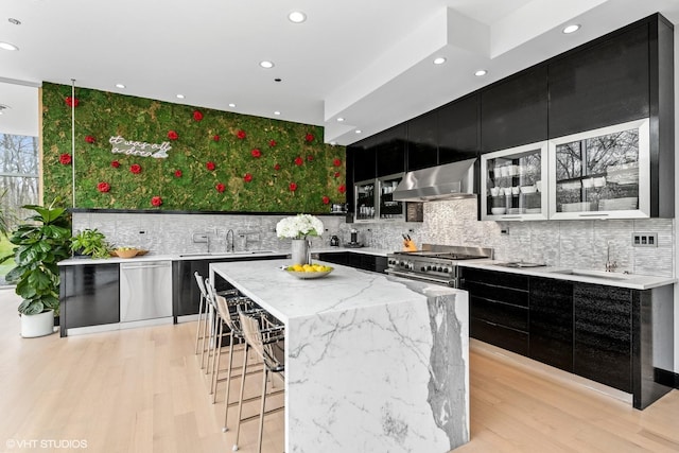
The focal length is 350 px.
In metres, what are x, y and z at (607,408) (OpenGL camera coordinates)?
(1.86, -1.27, -2.43)

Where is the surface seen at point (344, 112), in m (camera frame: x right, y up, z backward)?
(0.06, 1.47, -4.53)

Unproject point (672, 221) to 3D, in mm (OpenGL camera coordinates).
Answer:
(2541, 41, -2680)

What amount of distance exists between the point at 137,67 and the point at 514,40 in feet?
12.6

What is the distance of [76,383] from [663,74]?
5.07 m

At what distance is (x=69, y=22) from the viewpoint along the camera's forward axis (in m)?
3.06

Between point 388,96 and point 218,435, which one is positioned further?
point 388,96

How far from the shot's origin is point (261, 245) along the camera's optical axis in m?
5.71

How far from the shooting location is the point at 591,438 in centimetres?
210

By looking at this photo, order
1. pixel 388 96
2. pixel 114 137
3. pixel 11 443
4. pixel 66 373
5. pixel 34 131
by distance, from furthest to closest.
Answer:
1. pixel 34 131
2. pixel 114 137
3. pixel 388 96
4. pixel 66 373
5. pixel 11 443

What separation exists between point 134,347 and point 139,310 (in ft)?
2.70

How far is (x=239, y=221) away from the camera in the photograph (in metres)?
5.57

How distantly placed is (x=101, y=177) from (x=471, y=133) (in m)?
4.74

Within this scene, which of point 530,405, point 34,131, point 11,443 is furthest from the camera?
point 34,131

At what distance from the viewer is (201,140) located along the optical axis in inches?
209

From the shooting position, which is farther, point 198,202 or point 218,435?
point 198,202

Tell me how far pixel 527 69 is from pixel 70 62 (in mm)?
4727

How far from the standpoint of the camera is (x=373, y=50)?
137 inches

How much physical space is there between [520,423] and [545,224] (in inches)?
79.0

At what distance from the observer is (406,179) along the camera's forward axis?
4.77 metres

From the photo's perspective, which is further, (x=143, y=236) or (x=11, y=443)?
(x=143, y=236)

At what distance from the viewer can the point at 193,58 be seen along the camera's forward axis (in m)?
3.71

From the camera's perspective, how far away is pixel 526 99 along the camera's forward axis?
10.9ft
